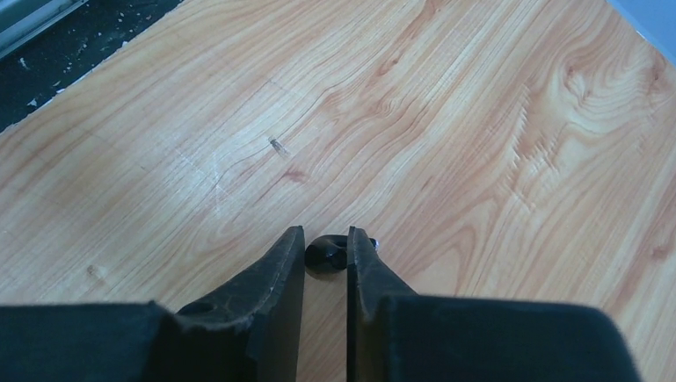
[INFO] sensor-to-pixel (512, 86) distance: 200 mm
[INFO] measured distance pixel (188, 154) to pixel (591, 38): 234 mm
[INFO] camera range to pixel (188, 154): 151 mm
[INFO] line length pixel (280, 54) to pixel (624, 179): 194 mm
[INFO] pixel (624, 179) camera range: 206 mm
